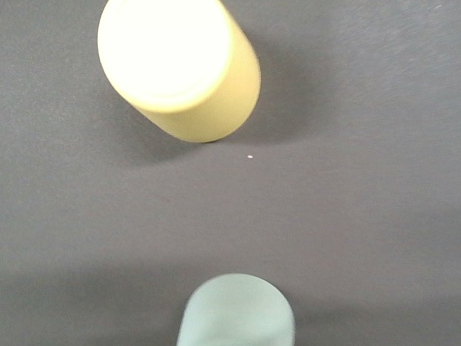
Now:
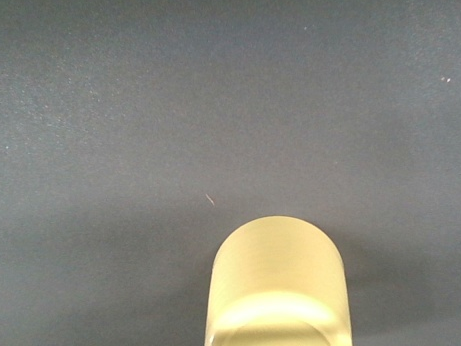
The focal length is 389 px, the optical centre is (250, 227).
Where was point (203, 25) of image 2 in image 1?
out of view
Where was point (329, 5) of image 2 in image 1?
out of view
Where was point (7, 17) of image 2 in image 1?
out of view
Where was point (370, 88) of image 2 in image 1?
out of view
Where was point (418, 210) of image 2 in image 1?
[326, 18]
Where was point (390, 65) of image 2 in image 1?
out of view
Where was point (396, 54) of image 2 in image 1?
out of view
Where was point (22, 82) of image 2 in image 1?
out of view
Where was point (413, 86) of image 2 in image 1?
out of view
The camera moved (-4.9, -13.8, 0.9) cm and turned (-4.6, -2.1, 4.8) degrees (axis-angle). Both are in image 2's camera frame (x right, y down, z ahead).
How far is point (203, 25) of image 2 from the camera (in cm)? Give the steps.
Same point in image 1: out of view, so can't triangulate
Estimated depth ≈ 18.9 cm
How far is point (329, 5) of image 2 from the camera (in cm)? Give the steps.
Same point in image 1: out of view, so can't triangulate
Estimated depth ≈ 18.6 cm
